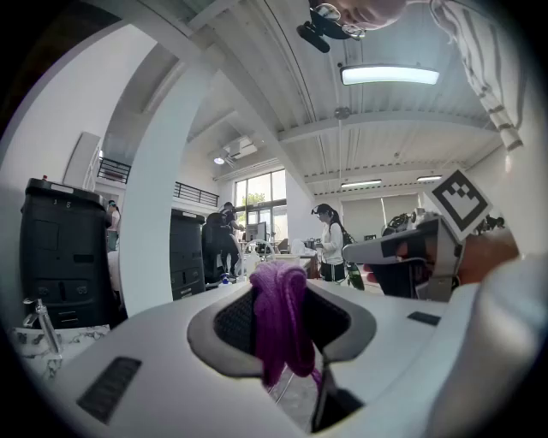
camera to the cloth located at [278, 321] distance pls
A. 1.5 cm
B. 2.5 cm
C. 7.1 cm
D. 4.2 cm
C. 7.1 cm
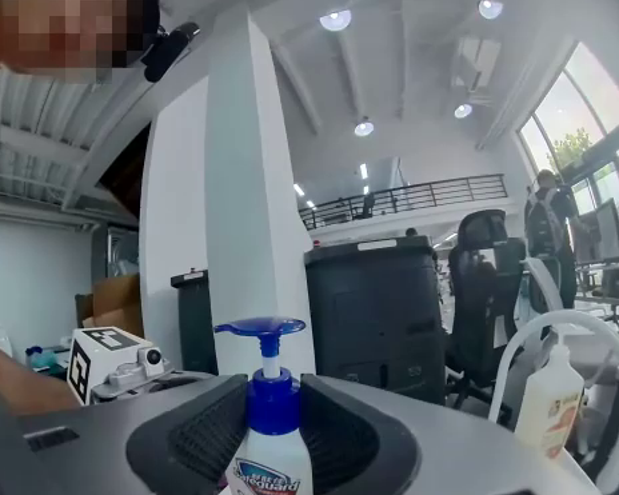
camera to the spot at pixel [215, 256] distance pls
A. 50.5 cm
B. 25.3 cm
A. 50.5 cm
